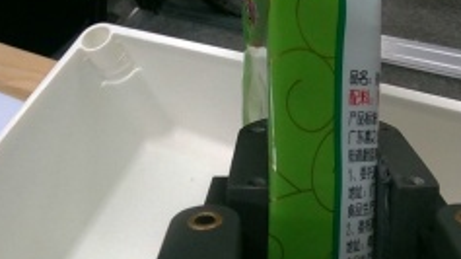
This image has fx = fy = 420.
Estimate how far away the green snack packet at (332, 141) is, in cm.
7.9
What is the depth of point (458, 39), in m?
1.189
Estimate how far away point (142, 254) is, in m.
0.238
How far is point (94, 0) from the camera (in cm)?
131.6
